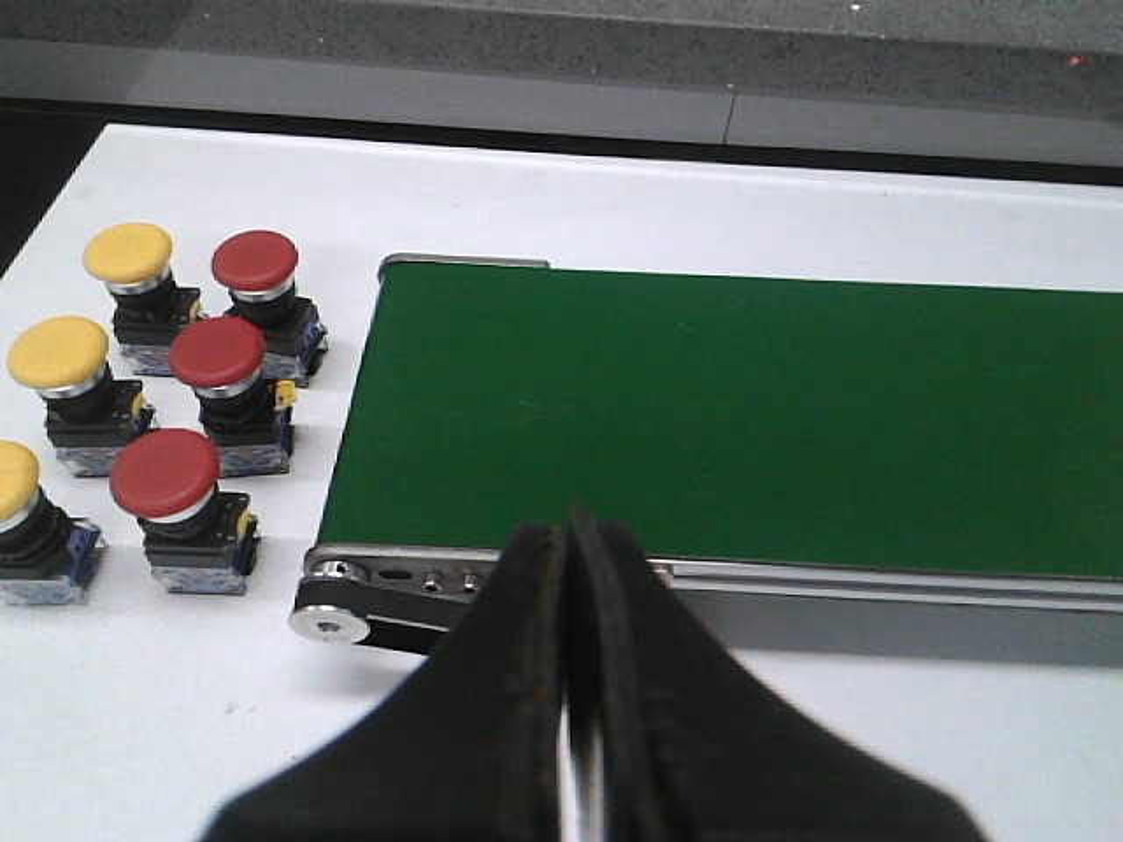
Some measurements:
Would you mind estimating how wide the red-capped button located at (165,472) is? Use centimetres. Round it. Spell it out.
four centimetres
